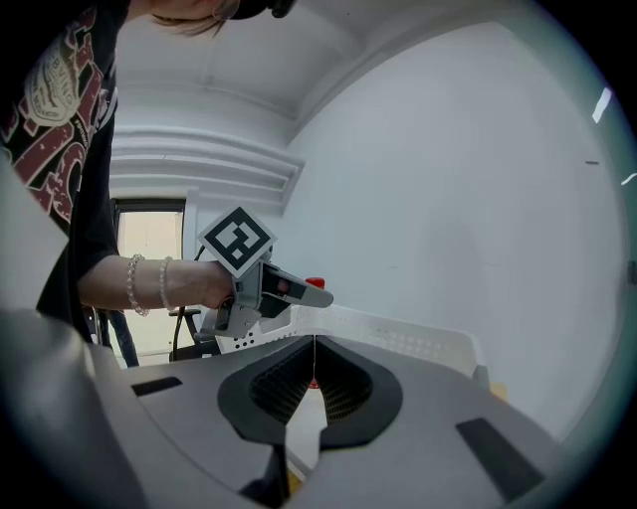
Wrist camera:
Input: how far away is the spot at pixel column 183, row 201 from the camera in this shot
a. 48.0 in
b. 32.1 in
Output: a. 48.0 in
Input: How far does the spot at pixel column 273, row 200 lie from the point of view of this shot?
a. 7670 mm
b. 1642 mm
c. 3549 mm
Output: b. 1642 mm
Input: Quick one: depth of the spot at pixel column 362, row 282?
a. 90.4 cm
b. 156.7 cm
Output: a. 90.4 cm
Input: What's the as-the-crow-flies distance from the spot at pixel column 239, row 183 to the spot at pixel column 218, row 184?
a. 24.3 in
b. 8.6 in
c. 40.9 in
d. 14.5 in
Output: b. 8.6 in
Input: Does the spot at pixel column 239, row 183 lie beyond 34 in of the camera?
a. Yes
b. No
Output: a. Yes
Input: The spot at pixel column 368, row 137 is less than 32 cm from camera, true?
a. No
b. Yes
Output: a. No
